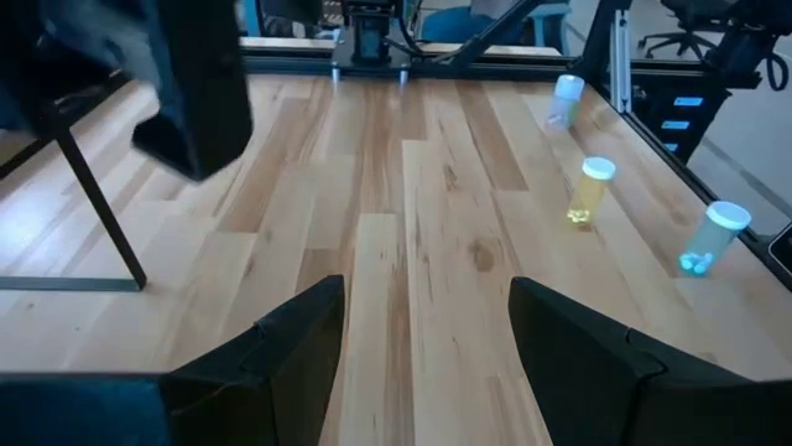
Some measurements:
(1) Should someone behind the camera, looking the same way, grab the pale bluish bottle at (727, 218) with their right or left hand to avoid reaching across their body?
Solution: right
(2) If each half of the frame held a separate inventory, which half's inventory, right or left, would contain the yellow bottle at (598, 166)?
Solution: right
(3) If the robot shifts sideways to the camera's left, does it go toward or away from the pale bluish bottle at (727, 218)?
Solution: away from
